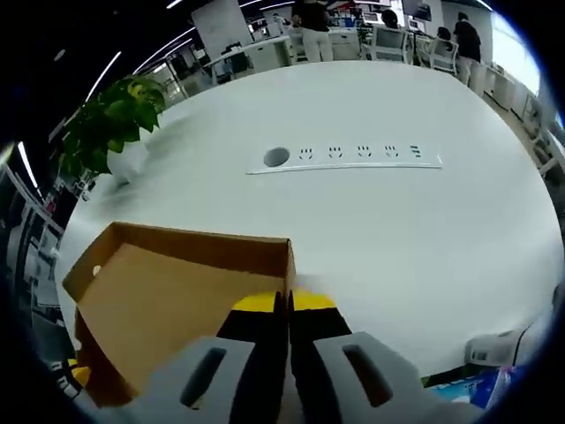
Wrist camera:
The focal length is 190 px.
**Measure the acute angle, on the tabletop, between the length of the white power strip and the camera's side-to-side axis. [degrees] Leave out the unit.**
9

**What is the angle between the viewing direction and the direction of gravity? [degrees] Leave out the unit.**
35

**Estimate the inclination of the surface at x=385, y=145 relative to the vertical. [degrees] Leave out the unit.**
90

